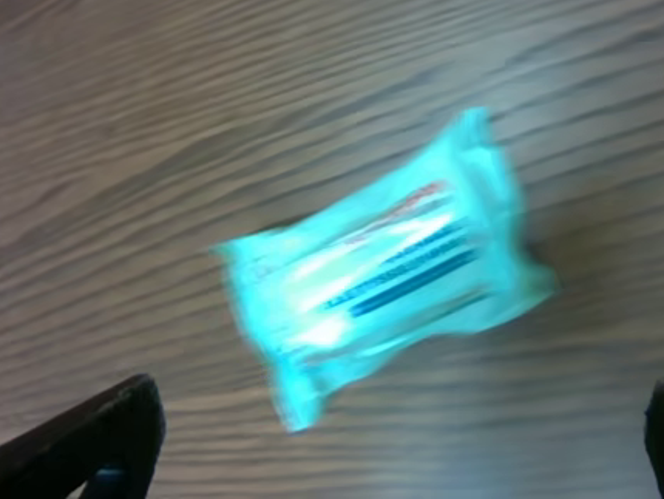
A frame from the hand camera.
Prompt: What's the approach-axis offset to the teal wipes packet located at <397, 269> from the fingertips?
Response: 8.2 centimeters more.

